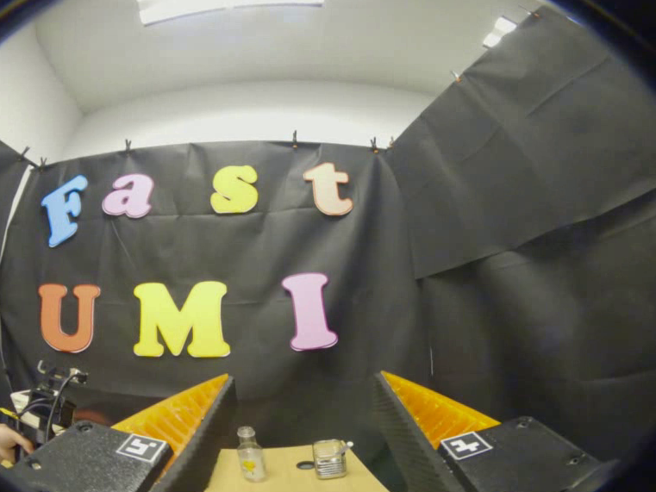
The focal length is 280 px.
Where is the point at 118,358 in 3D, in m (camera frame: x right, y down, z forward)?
(-0.729, 0.433, 0.682)

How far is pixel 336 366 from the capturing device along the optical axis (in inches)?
35.06

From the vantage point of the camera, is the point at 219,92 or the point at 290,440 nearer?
the point at 290,440

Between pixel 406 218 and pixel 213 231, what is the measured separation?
79.3 centimetres

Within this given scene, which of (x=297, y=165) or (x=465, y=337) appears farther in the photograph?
(x=297, y=165)

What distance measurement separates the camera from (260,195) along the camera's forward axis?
1101 mm

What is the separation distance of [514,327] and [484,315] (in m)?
0.122

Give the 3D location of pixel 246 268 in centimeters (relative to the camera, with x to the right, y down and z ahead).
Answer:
(-29.6, 9.0, 96.7)

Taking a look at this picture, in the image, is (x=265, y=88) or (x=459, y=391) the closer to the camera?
(x=459, y=391)

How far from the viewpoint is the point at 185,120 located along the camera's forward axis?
55.40 inches

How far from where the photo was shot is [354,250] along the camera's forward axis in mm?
1067

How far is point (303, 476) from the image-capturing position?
45.8 centimetres

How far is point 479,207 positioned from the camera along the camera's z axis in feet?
2.578

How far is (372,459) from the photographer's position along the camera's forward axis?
0.733 m

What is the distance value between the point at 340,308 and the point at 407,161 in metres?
0.784

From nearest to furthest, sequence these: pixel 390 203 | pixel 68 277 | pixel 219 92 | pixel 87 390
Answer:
pixel 87 390 → pixel 68 277 → pixel 390 203 → pixel 219 92

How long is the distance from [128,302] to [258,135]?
1042 millimetres

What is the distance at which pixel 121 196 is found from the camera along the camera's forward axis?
897 mm

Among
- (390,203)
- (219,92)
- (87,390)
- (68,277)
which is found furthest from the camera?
(219,92)

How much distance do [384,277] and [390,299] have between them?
0.096 meters

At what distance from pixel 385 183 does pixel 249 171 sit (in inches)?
24.31

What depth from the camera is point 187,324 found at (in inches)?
32.50

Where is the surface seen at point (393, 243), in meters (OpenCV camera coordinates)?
(0.268, -0.015, 1.107)
